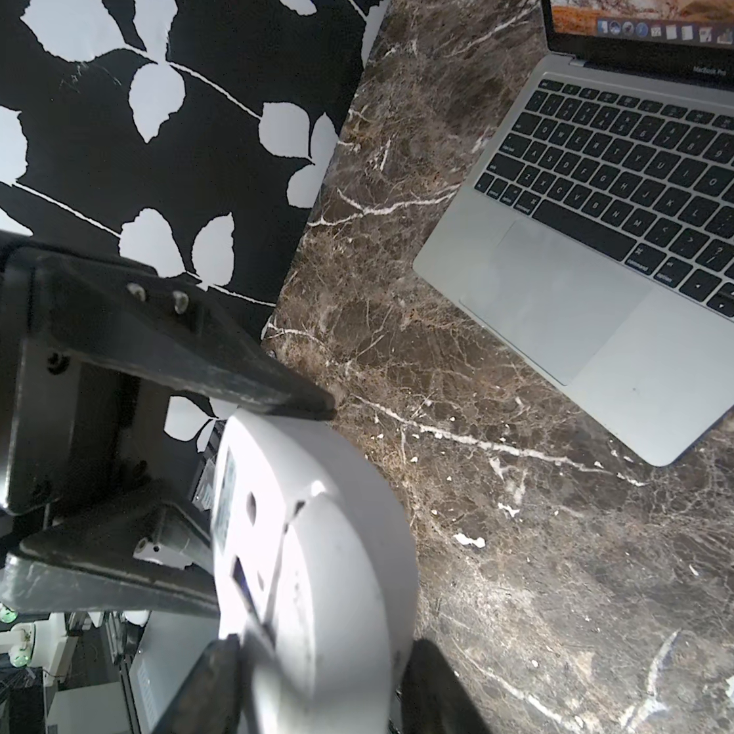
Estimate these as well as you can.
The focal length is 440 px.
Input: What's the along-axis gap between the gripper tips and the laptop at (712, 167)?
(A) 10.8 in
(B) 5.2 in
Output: A
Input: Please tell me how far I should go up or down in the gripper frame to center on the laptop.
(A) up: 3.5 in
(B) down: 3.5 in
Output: A
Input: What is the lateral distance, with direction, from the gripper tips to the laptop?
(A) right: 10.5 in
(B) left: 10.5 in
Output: A
